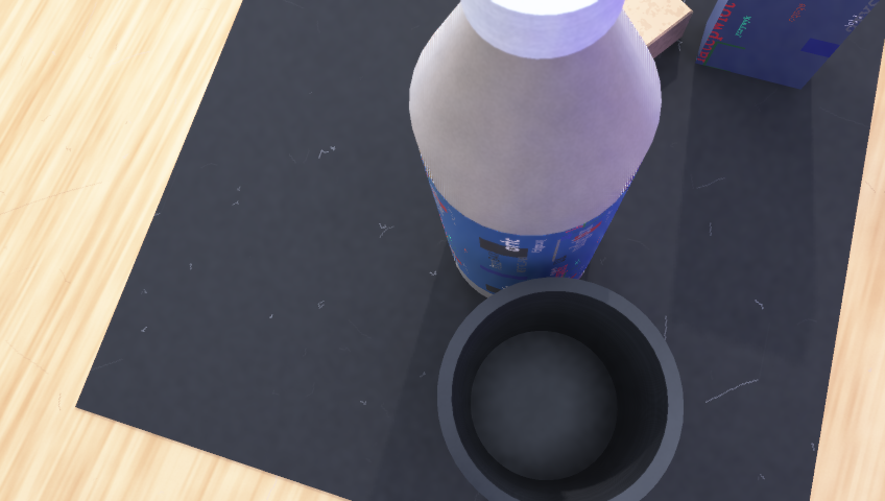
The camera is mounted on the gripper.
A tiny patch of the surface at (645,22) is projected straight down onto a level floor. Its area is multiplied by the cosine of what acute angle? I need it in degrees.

0

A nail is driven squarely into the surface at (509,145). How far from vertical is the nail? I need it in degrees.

64

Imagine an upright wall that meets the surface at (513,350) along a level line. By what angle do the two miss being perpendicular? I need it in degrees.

0

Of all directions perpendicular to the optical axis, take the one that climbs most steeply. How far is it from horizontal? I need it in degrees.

16

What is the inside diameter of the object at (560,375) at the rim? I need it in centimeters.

5.9

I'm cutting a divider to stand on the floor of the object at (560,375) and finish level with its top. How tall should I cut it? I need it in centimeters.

7.5

